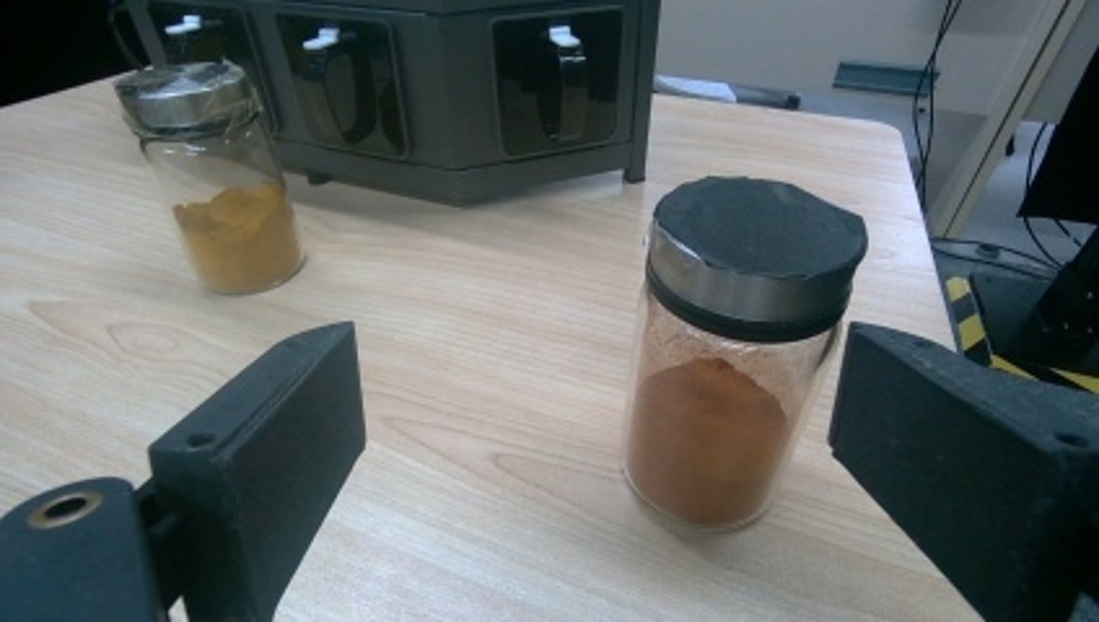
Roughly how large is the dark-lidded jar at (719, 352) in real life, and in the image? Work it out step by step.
Real span ≈ 12.6 cm
Edges: (665, 515), (776, 183)
Span in the image = √((776 − 665)² + (515 − 183)²) = 350 px
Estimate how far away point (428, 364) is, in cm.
29.2
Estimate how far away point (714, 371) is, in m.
0.17
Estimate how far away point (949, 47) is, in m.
1.32
